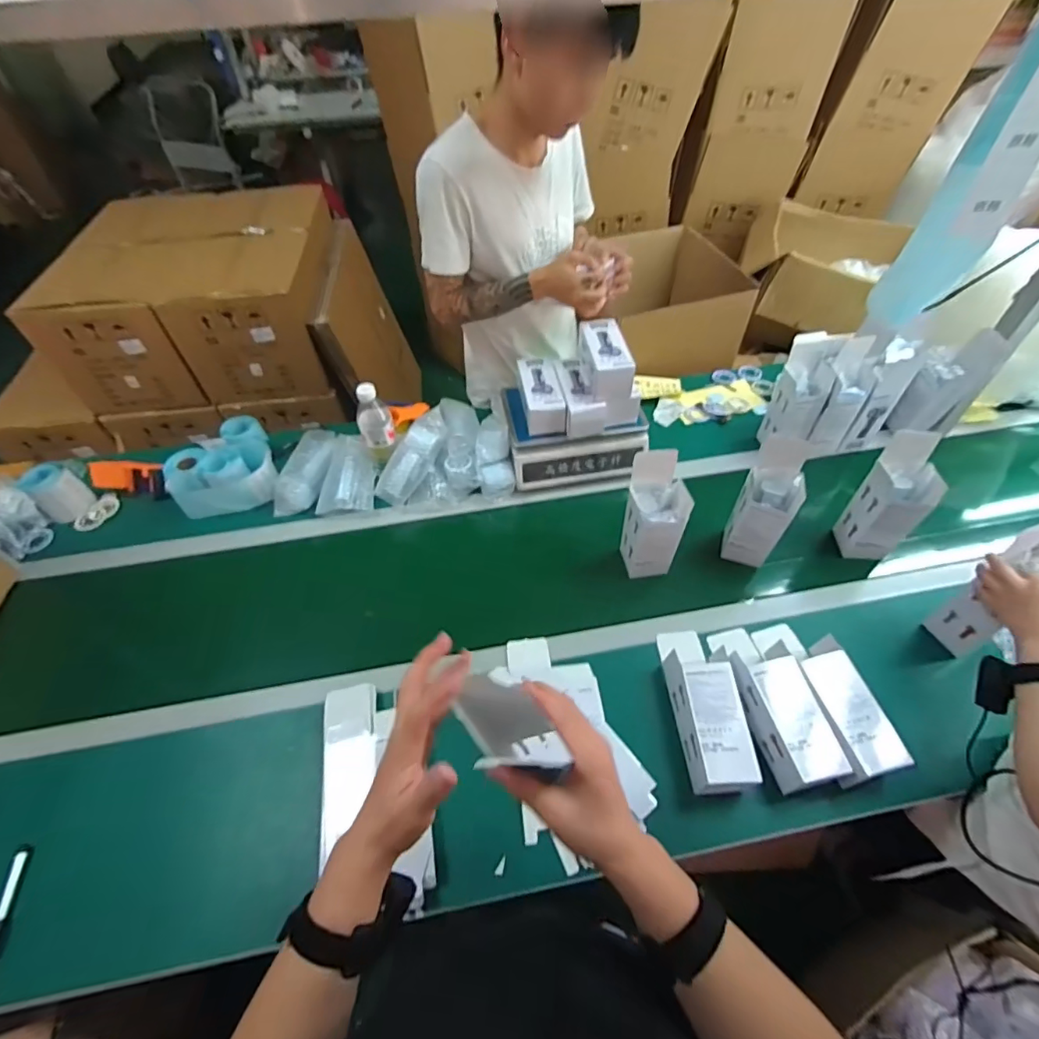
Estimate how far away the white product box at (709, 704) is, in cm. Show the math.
Opposite edges: (688, 632), (729, 793)
Physical span ≈ 24.8 cm
Apparent span = √((729 − 688)² + (793 − 632)²) = 166 px
Focal length ≈ 520 px
Depth = focal length × physical span / apparent span = 520 × 24.8 / 166 = 77.7 cm
